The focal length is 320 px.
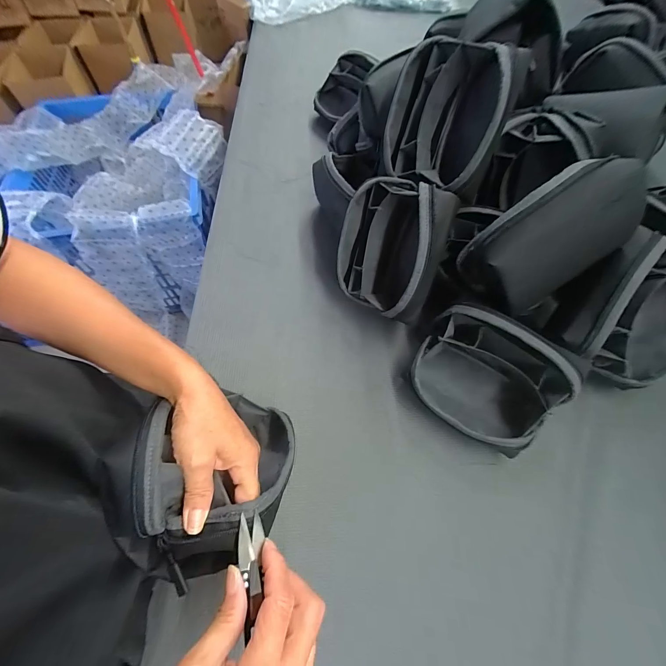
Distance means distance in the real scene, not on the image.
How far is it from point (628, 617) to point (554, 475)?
0.16m

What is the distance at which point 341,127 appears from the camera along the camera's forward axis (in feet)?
1.89

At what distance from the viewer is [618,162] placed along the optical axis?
298 millimetres

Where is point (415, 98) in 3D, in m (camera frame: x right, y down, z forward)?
(0.108, -0.307, 0.413)

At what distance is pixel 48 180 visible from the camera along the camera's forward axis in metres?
1.38

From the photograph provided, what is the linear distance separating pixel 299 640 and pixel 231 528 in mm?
79

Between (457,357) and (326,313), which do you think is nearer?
(457,357)

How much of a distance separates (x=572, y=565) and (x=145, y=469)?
53.0 centimetres

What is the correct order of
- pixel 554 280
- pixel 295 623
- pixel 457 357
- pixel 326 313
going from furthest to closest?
pixel 326 313 > pixel 457 357 > pixel 554 280 > pixel 295 623

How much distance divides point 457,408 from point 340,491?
0.24 metres

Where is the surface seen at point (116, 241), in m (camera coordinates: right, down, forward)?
(-0.714, -0.302, 1.043)

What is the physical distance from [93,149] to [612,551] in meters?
2.12

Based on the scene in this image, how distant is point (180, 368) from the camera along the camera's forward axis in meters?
0.26

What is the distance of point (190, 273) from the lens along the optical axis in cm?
118.2

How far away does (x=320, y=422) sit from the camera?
1.695 feet

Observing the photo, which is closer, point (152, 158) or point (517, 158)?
point (517, 158)

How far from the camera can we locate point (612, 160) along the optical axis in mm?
298

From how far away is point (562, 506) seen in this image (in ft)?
1.46

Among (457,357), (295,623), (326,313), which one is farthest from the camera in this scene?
(326,313)

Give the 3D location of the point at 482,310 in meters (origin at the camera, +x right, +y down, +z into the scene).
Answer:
(0.171, -0.025, 0.361)

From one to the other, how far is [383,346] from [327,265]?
16.4cm

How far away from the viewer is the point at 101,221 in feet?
3.30

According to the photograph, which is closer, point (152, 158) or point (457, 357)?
point (457, 357)
